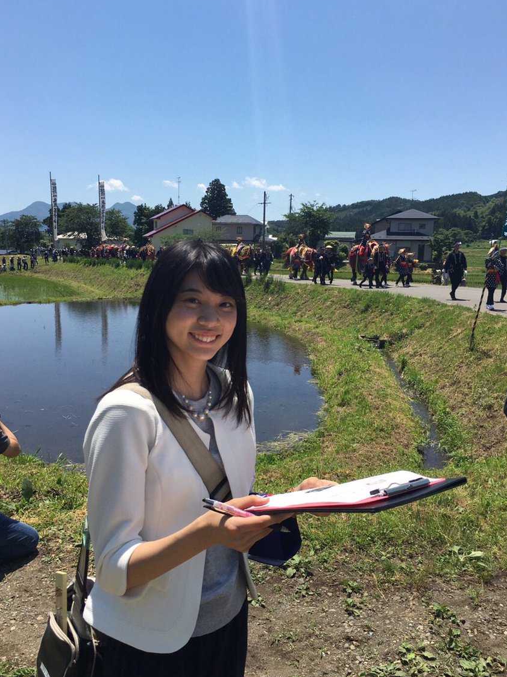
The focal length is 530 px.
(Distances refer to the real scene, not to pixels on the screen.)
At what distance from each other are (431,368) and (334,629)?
856cm

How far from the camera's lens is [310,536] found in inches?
147

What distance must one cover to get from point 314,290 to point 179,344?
18.9 metres

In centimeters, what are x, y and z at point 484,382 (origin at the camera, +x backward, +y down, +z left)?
(-865, 72, -378)

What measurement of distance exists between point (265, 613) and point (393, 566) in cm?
90

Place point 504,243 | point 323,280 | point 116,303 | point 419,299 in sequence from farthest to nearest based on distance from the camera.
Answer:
point 504,243
point 116,303
point 323,280
point 419,299

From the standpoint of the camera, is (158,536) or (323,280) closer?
(158,536)

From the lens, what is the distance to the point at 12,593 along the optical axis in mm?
3214

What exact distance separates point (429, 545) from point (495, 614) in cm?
71

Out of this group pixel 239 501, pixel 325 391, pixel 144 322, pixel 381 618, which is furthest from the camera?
pixel 325 391

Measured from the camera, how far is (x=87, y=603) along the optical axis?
1428 mm

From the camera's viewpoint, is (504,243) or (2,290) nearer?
(2,290)

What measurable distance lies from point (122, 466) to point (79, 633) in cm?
61

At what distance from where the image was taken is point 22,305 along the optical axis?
24.2m

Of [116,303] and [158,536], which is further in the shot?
[116,303]

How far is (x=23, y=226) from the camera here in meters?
73.3

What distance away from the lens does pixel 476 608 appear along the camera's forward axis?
2997mm

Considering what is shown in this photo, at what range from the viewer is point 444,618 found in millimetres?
2904

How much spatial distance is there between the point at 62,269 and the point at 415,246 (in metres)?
31.3

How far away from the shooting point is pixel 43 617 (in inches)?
117

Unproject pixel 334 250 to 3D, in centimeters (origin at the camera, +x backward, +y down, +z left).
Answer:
(-2347, -390, -358)

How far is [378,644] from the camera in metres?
2.72

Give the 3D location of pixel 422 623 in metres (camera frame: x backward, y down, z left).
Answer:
(-2.88, 1.55, -0.92)
